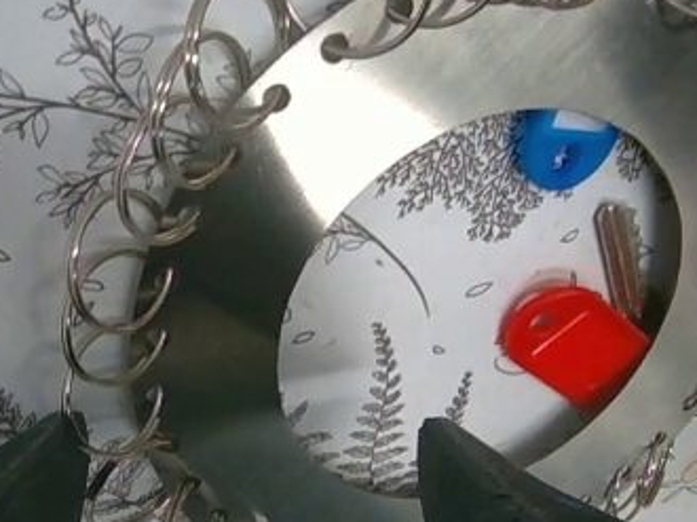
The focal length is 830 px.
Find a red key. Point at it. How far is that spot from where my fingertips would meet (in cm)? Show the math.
Where the fingertips would meet: pixel (248, 433), depth ≈ 14.9 cm
Red key: pixel (564, 334), depth ≈ 17.2 cm
Forward = object depth - fingertip depth = 17.2 - 14.9 = 2.3 cm
Right of the fingertips ≈ 6.6 cm
Down from the fingertips ≈ -1.8 cm
Distance = √(forward² + right² + down²) = √(2.3² + 6.6² + (-1.8)²) = 7.2 cm
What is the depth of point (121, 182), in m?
0.13
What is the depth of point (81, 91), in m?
0.12
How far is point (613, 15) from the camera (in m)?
0.14
